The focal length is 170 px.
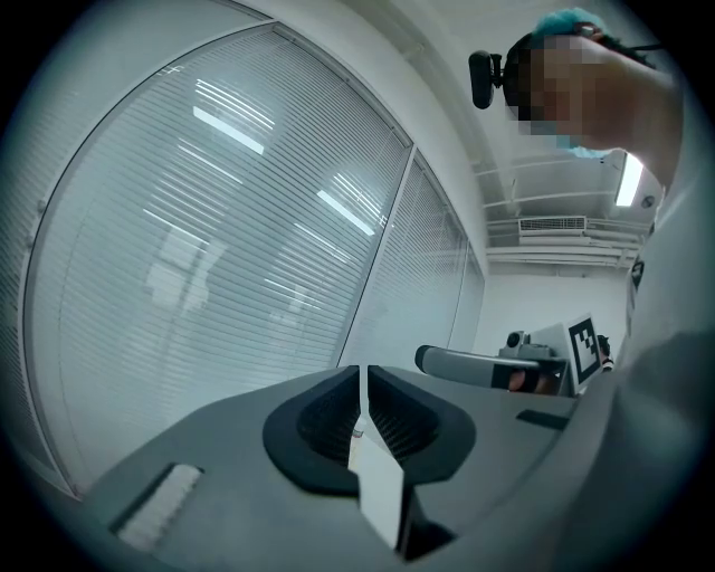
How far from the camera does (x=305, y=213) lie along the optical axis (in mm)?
502

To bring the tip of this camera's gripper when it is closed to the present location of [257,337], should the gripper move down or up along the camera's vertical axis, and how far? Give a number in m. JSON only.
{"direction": "down", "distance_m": 0.099}

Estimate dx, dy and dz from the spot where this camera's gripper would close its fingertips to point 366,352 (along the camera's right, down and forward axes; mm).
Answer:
(28, 241, 595)

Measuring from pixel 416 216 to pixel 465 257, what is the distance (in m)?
0.890

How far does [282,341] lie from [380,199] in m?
0.689

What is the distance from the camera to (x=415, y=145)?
831 mm

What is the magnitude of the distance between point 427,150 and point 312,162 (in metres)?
0.925

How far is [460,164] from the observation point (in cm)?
137.8

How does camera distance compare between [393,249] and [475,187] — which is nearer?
[393,249]

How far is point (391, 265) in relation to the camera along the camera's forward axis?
30.34 inches

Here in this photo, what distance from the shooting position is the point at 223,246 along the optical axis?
1.187ft

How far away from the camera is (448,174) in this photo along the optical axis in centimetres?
114.3

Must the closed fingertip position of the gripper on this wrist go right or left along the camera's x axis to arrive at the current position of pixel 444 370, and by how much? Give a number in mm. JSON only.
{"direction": "right", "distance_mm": 55}

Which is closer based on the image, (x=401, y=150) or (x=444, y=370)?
(x=444, y=370)

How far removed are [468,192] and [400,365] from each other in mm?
1842

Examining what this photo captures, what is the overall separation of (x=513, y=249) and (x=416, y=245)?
6.319 ft

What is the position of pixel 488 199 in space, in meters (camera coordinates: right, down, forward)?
(1.812, -1.197, 1.856)

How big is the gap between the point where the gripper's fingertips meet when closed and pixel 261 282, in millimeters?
433

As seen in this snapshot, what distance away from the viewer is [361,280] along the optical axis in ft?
2.166

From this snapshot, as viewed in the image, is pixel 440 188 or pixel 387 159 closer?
pixel 387 159

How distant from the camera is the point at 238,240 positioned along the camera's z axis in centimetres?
38.5

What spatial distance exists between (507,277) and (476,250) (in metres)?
0.969

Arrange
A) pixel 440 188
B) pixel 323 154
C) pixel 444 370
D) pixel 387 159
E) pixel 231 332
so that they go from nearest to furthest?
pixel 444 370
pixel 231 332
pixel 323 154
pixel 387 159
pixel 440 188

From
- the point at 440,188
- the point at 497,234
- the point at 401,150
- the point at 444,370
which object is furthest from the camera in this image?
the point at 497,234

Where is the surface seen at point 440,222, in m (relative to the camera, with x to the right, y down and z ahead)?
(0.587, -0.446, 1.097)

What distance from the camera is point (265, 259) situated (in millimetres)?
436

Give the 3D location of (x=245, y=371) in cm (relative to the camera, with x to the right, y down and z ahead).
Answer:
(-33.0, 25.2, 40.5)
